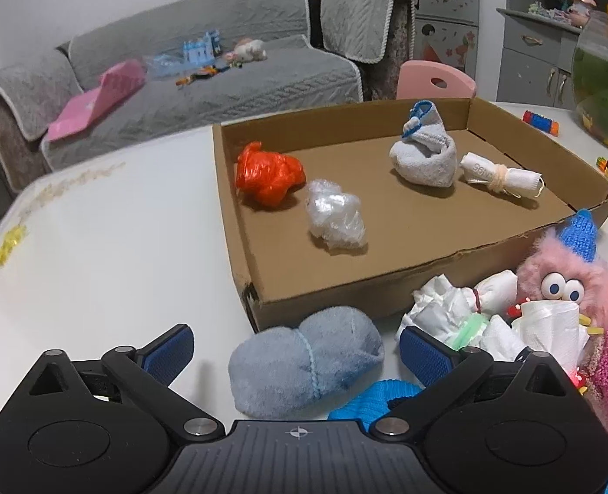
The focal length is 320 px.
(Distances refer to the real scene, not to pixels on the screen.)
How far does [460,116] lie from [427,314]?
327 millimetres

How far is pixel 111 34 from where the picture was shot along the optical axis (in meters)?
1.072

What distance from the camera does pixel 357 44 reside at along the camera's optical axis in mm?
944

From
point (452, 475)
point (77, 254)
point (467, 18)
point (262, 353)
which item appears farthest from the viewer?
point (467, 18)

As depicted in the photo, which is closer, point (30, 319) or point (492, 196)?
point (30, 319)

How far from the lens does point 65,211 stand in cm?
30.2

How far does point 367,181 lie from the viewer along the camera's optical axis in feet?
0.912

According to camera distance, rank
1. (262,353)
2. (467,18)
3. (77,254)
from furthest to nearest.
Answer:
(467,18) → (77,254) → (262,353)

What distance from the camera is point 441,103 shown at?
13.37 inches

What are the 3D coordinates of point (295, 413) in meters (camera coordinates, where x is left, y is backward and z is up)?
(0.003, -0.120, -0.068)

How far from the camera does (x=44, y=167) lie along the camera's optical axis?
0.886 m

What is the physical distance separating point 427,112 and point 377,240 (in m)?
0.147

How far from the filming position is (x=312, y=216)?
202 mm

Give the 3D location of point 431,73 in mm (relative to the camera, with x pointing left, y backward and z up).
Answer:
(-345, -735, 470)

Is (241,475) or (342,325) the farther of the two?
(342,325)

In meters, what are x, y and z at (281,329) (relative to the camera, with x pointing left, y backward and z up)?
(0.010, -0.135, -0.035)

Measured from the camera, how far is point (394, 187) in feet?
0.880

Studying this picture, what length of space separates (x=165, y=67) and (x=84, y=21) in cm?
67.5

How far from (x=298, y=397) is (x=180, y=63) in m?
1.394

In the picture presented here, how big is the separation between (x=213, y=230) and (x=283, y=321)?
0.130 metres

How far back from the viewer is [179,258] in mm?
227

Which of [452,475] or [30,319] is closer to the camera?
[452,475]

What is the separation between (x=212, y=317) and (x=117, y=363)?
0.107 meters
